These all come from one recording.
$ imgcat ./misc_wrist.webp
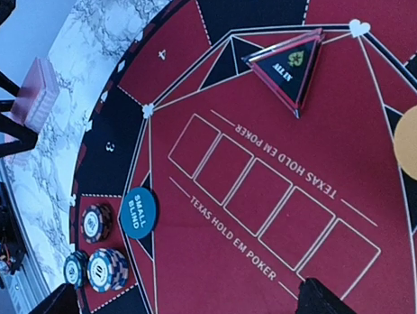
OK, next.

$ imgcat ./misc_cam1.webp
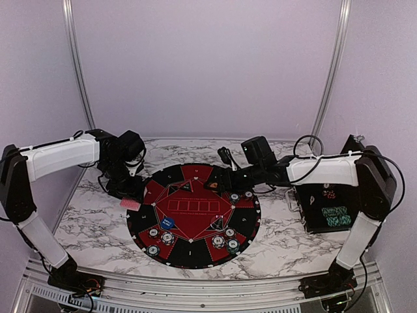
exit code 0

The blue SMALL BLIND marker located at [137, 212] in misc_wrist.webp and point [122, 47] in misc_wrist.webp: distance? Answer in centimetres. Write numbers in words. twenty-one centimetres
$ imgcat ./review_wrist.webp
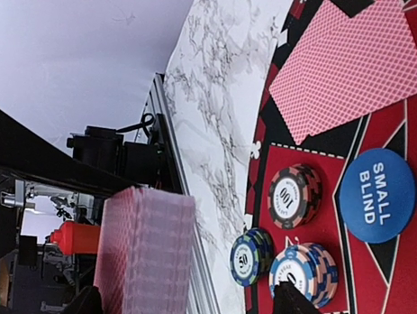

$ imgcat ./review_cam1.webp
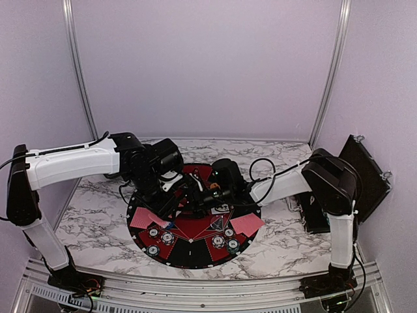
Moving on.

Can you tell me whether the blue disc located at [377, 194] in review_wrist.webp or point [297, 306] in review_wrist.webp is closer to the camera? point [297, 306] in review_wrist.webp
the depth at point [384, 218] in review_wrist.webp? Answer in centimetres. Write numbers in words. fourteen centimetres
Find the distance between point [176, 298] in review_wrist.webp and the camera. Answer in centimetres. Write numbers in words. seven centimetres
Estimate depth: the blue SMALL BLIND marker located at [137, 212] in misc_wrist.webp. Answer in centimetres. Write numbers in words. twenty-eight centimetres
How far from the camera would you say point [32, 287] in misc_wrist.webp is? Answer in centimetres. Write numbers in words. thirty-nine centimetres
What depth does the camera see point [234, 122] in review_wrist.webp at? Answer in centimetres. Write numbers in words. thirty centimetres
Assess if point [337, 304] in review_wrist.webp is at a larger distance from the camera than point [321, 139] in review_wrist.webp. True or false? false
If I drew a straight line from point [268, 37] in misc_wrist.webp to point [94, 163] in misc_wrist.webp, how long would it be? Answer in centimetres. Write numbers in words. twenty-three centimetres
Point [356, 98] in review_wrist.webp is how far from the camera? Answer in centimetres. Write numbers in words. seventeen centimetres
